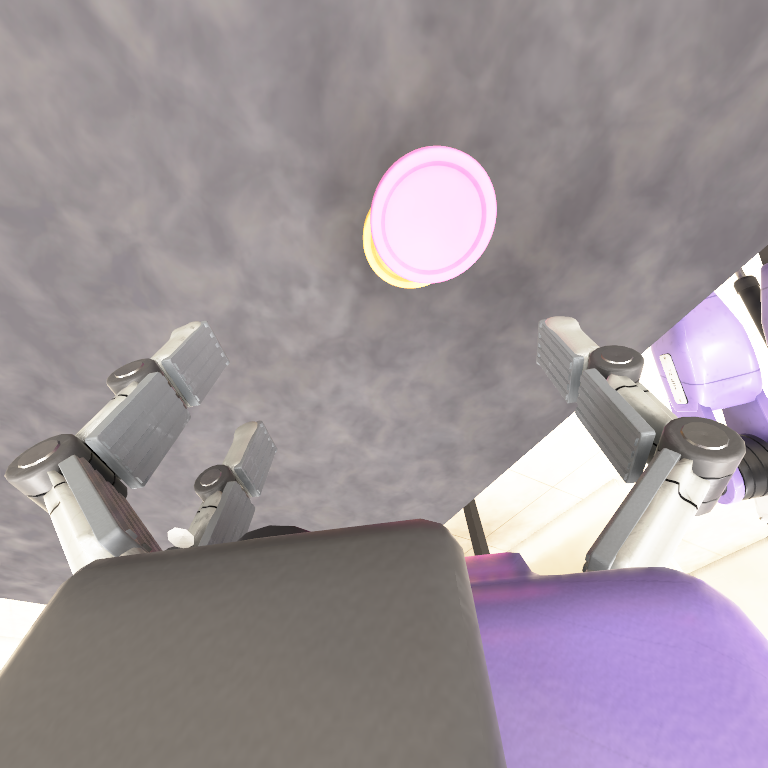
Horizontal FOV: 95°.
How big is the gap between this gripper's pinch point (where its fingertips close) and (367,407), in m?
0.255

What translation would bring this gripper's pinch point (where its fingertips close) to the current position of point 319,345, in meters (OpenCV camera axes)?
(-0.066, -0.032, 0.201)

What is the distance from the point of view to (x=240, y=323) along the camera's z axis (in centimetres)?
33.8

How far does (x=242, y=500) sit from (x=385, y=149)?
25.5cm

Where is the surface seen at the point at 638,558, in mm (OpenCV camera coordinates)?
(49, 34, 68)

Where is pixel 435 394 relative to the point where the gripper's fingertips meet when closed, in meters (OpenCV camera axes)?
(0.058, 0.019, 0.244)

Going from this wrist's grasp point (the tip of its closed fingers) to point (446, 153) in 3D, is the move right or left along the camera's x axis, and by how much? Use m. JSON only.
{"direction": "right", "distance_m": 0.026}

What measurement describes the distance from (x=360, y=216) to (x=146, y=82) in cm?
16.0

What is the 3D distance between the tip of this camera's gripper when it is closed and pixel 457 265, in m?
0.071

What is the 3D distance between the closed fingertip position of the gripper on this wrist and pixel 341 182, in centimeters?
19.1

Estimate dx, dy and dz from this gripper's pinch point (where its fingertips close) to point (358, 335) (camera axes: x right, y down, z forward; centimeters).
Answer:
(-2.6, -4.1, 19.6)

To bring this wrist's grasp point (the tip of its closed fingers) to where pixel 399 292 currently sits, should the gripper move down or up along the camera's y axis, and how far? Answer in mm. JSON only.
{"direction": "up", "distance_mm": 77}

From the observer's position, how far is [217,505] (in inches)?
5.23

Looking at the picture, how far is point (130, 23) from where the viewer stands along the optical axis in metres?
0.216

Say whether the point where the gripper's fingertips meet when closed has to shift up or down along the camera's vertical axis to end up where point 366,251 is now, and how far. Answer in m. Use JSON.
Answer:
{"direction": "up", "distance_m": 0.081}

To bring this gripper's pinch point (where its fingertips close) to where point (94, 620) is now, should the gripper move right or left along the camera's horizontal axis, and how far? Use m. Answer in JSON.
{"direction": "left", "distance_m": 0.020}

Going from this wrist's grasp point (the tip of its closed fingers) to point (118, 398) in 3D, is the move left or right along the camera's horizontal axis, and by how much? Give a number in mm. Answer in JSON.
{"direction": "left", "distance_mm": 76}

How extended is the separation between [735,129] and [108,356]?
1.858 feet

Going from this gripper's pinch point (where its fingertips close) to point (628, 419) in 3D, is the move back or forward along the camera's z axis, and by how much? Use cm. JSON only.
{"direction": "back", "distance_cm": 6.2}

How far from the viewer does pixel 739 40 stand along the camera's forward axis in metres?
0.230
